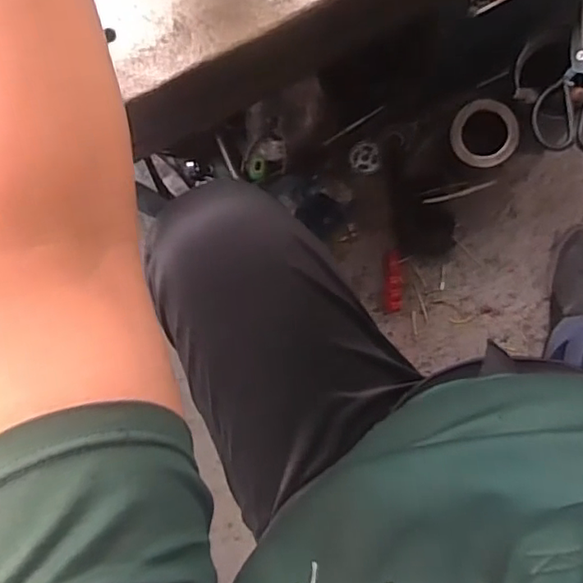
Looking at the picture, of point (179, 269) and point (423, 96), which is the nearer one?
point (179, 269)

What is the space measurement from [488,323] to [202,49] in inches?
23.57

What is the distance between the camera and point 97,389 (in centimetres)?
24.7

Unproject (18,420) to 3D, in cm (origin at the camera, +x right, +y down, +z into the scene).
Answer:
(-10.9, 5.1, 23.7)

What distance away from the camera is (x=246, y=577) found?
280mm

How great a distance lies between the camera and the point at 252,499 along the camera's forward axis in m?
0.534

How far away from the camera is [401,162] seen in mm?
899

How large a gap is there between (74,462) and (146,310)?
0.083 meters

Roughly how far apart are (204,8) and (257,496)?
0.436 metres

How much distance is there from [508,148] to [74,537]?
724 mm

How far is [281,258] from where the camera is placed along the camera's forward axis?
0.509 metres

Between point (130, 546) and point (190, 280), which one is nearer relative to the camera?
point (130, 546)

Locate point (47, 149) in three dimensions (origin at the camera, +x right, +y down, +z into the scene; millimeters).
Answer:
(-104, -60, 253)

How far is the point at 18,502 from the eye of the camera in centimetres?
22.6

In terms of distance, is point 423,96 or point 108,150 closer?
point 108,150

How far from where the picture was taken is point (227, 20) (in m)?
0.523

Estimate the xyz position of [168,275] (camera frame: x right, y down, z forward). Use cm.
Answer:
(-10.5, -1.4, 51.0)

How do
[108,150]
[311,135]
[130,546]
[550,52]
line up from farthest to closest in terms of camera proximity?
[311,135]
[550,52]
[108,150]
[130,546]

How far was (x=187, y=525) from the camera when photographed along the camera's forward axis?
0.842 feet

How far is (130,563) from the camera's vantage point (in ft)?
0.751

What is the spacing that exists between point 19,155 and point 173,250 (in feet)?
0.836

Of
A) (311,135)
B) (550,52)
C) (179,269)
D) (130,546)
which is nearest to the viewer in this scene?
(130,546)

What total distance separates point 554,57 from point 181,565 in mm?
750
